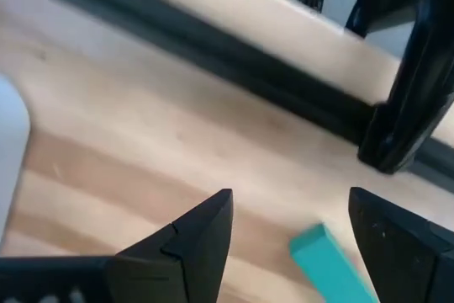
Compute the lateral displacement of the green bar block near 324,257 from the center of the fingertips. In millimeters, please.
21mm right
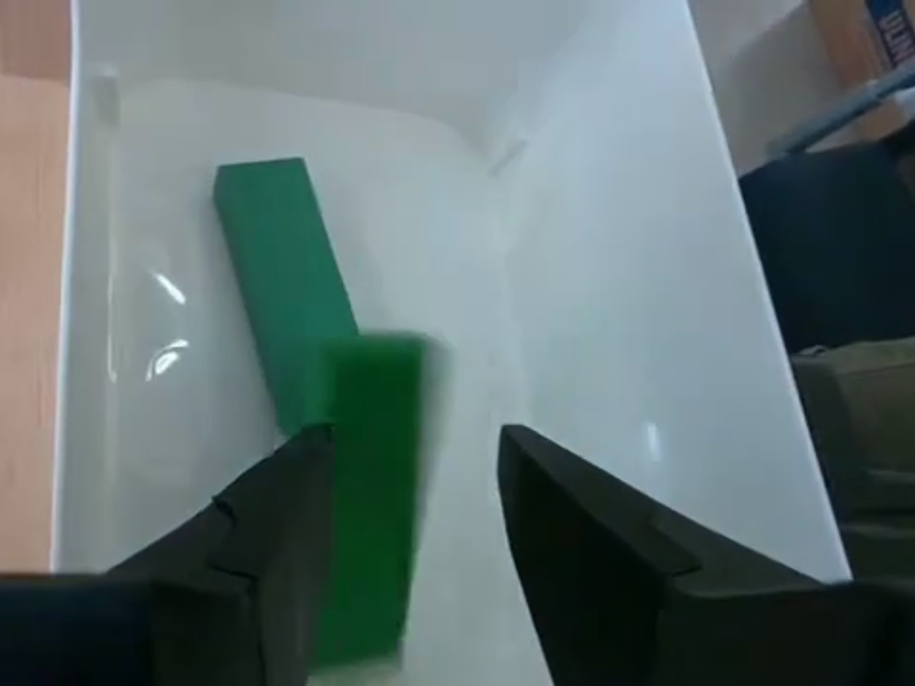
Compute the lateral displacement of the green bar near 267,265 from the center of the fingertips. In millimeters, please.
37mm left
